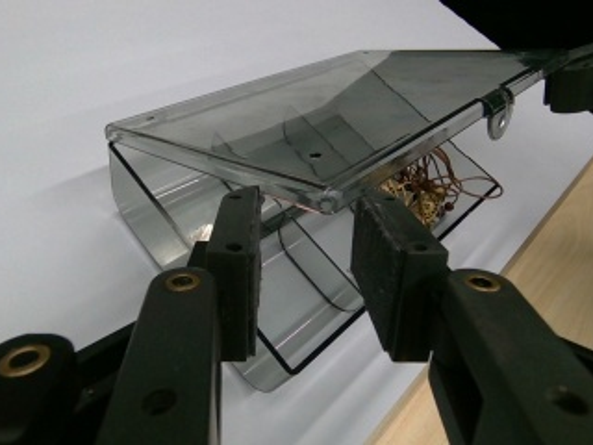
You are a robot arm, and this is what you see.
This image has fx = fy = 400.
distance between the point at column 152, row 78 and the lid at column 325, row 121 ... 15.9 cm
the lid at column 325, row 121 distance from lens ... 16.5 cm
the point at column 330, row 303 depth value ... 20.9 cm
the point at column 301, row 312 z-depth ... 20.1 cm
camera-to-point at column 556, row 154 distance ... 38.9 cm
